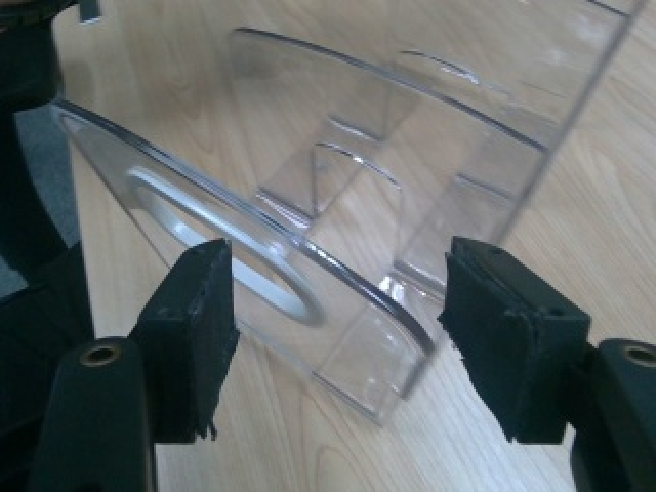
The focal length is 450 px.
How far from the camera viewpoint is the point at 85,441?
0.166 feet

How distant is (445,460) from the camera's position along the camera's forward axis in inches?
8.21

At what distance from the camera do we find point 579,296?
9.73 inches

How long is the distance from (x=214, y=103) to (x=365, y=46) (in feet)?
0.438

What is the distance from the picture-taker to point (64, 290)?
35.5cm

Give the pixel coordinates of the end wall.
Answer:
(175, 193)

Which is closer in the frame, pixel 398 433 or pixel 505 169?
pixel 398 433

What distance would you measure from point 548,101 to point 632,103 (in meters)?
0.054

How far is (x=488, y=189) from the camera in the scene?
286 millimetres

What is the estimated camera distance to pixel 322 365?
234 millimetres

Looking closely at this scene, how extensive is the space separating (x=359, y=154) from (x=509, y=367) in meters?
0.245

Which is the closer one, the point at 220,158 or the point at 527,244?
the point at 527,244

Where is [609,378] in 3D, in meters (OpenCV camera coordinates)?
(0.039, 0.018, 0.064)

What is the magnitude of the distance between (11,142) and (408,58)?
348 millimetres

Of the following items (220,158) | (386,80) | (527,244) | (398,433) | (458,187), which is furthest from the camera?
(386,80)

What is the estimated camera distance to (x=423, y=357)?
9.18 inches

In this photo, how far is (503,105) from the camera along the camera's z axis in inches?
12.73

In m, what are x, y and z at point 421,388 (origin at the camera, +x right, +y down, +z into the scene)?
(0.046, 0.071, 0.225)
